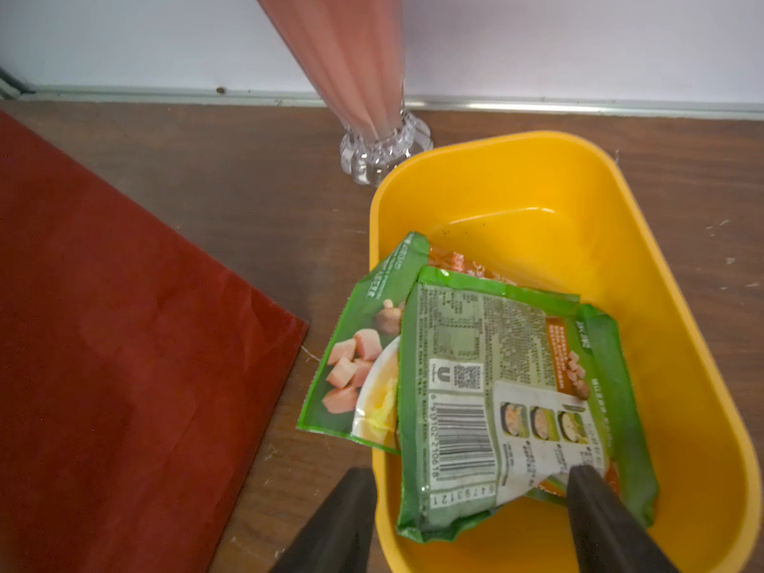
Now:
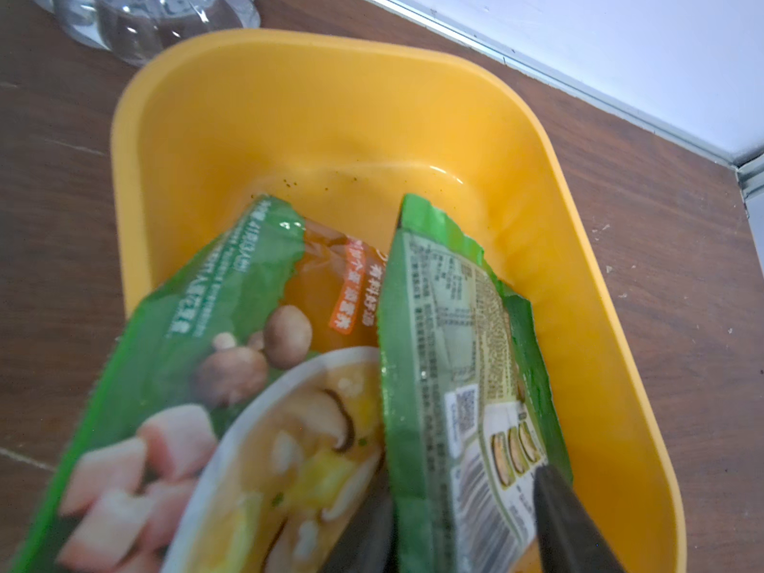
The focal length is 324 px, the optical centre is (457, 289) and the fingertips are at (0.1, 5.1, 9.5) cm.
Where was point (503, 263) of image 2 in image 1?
[595, 272]
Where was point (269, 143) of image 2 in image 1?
[436, 210]
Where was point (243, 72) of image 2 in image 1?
[423, 174]
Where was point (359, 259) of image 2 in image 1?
[460, 265]
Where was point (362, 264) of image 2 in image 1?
[462, 268]
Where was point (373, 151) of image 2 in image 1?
[496, 205]
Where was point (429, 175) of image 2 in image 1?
[536, 210]
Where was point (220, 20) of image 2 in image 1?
[413, 153]
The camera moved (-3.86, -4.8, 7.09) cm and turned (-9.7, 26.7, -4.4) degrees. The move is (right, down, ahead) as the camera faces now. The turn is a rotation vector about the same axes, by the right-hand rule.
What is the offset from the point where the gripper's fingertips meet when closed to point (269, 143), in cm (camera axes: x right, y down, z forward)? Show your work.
Match in image 1: (436, 210)
Lens distortion: small
With the camera's turn undone = (436, 210) rotated by (9.7, -26.7, 4.4) degrees = (270, 121)
Disparity in y = 121 − 143 = -22 px
Pixels from centre = 121 − 289 = -168 px
Depth = (focal length × move down − pixels from centre × move ahead) ÷ disparity = (324 × (-4.8) − (-168) × 7.09) ÷ (-22) = (-1555.2 − (-1191.12)) ÷ (-22) = -364.08 ÷ (-22) = 16.5 cm
Right of the camera ≈ -9.6 cm
Down from the camera ≈ -7.0 cm
Offset = (right, down, depth) − fingertips = (-9.6, -7.0, 16.5) − (0.1, 5.1, 9.5) = (-9.7, -12.1, 7.0) cm
If I closed now, would that point be between the fingertips? no
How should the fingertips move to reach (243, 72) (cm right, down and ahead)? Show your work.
Match in image 1: (423, 174)
Lens distortion: small, but non-square pixels can throw off triangulation
Estimated depth ≈ 13.2 cm
Right of the camera ≈ -8.8 cm
Down from the camera ≈ -8.3 cm
Offset = (right, down, depth) − fingertips = (-8.8, -8.3, 13.2) − (0.1, 5.1, 9.5) = (-8.9, -13.4, 3.7) cm
If I closed now, would that point be between the fingertips? no
